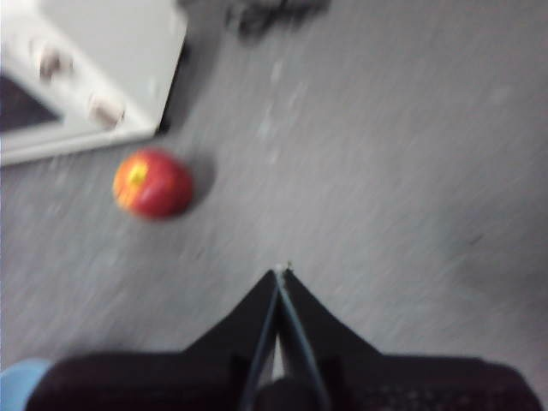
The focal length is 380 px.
<question>Vector, fingertips to the apple, camera axes x right, y down, z forward, centimeters.</question>
<answer>(-12.4, -4.5, 24.1)</answer>
